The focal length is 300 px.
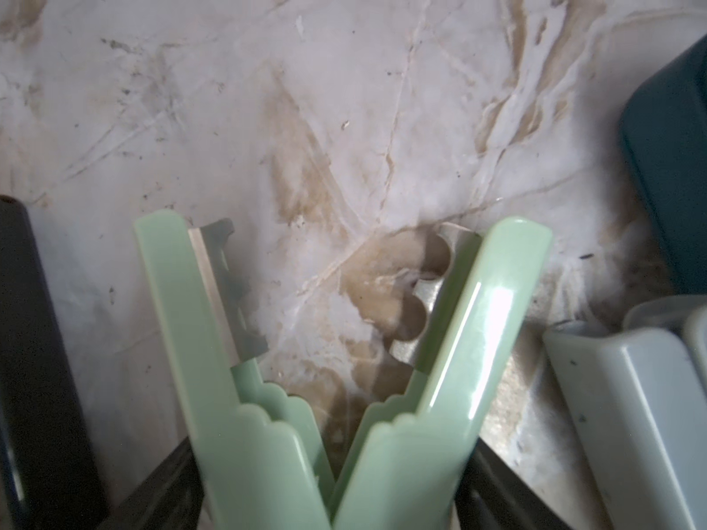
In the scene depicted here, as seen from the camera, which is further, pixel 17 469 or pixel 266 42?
pixel 266 42

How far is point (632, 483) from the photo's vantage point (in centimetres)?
8.0

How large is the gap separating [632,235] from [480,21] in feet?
0.270

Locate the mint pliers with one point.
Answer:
[458,361]

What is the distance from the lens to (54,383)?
9.4 centimetres

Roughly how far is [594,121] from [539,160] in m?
0.020

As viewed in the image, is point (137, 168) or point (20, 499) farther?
point (137, 168)

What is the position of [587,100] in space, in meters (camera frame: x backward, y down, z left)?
(-0.107, -0.050, -0.075)

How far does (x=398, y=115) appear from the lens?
0.108 metres

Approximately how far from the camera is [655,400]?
7.4cm

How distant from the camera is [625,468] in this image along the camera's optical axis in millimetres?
80

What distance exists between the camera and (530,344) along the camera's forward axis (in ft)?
0.330

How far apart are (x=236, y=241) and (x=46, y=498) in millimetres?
96

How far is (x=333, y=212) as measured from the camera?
0.106 metres

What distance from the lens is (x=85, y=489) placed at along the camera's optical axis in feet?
0.300

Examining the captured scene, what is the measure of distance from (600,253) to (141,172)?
6.43 inches

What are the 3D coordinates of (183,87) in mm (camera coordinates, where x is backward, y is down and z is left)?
(-112, -65, 67)
